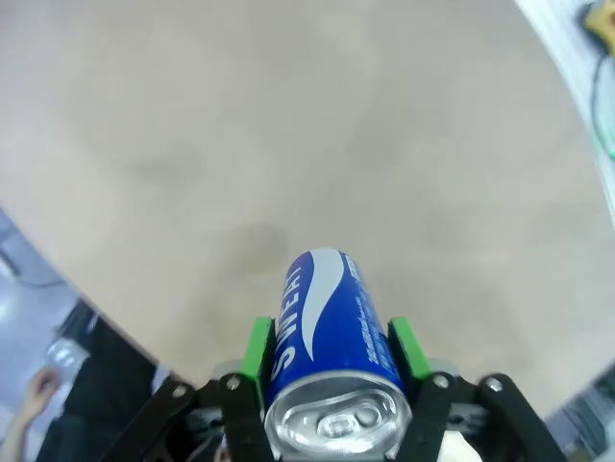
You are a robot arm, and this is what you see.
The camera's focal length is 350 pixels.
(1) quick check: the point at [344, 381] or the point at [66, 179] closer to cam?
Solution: When the point at [344, 381] and the point at [66, 179] are compared by distance to the camera, the closer is the point at [344, 381].
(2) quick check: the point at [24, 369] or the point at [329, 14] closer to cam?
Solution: When the point at [24, 369] and the point at [329, 14] are compared by distance to the camera, the closer is the point at [329, 14].
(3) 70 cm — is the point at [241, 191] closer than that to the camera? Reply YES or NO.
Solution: YES.
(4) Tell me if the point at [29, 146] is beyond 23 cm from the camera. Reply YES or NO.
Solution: YES.
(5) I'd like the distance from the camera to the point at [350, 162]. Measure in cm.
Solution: In camera coordinates, the point at [350, 162] has a depth of 32 cm.
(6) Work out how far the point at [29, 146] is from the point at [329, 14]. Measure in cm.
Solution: The point at [29, 146] and the point at [329, 14] sit about 35 cm from each other.
